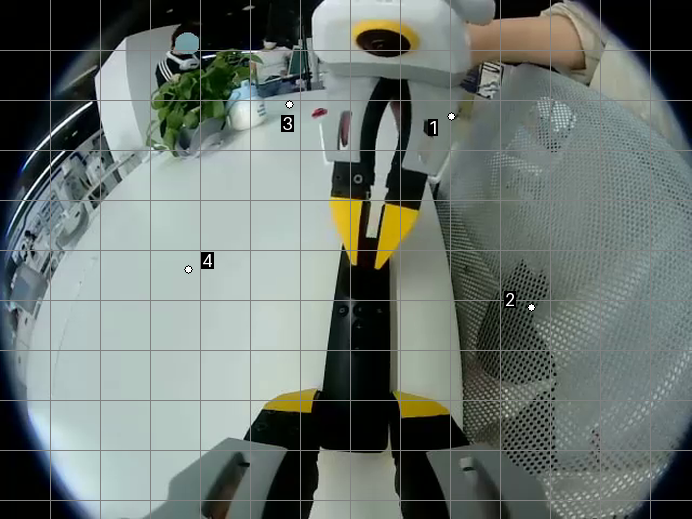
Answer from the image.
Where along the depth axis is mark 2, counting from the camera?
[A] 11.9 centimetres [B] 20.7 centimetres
A
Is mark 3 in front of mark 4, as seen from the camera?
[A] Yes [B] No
B
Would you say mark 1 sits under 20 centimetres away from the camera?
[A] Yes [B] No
A
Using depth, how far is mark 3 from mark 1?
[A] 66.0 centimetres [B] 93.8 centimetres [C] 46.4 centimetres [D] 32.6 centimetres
B
